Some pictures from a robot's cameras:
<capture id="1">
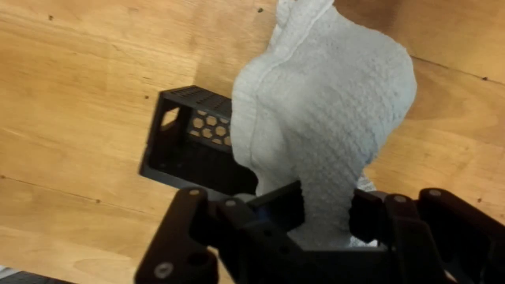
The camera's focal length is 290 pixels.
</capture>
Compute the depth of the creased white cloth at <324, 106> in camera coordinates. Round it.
approx. 13cm
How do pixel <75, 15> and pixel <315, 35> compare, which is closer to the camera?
pixel <315, 35>
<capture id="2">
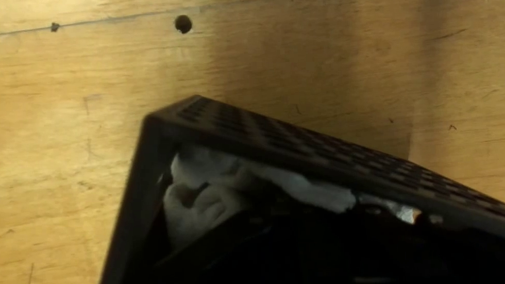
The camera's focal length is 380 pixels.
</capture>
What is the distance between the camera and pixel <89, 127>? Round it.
approx. 22cm
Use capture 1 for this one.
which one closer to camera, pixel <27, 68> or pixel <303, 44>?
pixel <303, 44>
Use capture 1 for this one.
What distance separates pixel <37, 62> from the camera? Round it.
approx. 37cm
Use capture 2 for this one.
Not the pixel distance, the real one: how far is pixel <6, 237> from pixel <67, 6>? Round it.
approx. 14cm
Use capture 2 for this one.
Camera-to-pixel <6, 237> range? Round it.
approx. 22cm
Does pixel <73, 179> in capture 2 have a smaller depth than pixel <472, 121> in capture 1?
yes
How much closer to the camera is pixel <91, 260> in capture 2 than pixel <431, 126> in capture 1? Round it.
15cm
